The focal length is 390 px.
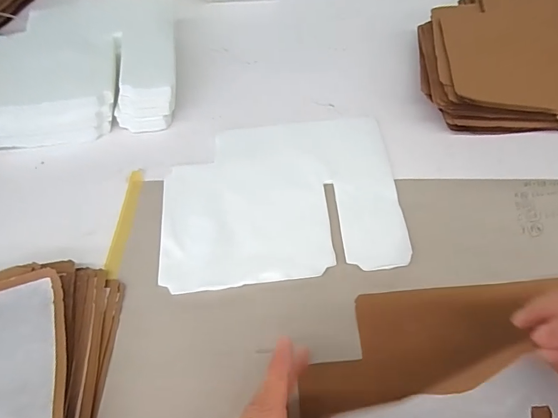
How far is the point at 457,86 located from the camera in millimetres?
390

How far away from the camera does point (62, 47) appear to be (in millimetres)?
459

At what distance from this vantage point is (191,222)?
0.383 m

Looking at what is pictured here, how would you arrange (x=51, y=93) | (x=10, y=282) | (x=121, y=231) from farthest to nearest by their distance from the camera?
(x=51, y=93)
(x=121, y=231)
(x=10, y=282)

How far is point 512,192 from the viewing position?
0.378 meters

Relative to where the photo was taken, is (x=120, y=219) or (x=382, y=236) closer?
(x=382, y=236)

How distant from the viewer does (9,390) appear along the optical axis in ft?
0.980

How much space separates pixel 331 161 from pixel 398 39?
0.704 feet

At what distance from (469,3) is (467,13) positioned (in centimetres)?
2.9

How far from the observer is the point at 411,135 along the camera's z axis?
42.3 centimetres

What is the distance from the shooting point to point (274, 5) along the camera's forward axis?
1.885 feet

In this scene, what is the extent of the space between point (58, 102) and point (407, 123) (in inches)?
15.34

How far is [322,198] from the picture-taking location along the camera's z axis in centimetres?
38.7

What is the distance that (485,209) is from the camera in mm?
368

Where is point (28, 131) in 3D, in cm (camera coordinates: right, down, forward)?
(-27.8, -8.6, 43.7)

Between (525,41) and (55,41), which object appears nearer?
(525,41)

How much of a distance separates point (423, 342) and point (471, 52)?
31.4cm

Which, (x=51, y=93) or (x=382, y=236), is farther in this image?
(x=51, y=93)

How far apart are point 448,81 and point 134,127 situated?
1.147 ft

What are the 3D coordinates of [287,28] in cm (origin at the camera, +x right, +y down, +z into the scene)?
(1.3, -25.6, 54.6)

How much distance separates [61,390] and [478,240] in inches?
14.33

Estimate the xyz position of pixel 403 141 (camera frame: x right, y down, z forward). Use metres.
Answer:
(0.137, -0.074, 0.417)

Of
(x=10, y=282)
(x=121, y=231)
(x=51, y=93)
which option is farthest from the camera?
(x=51, y=93)
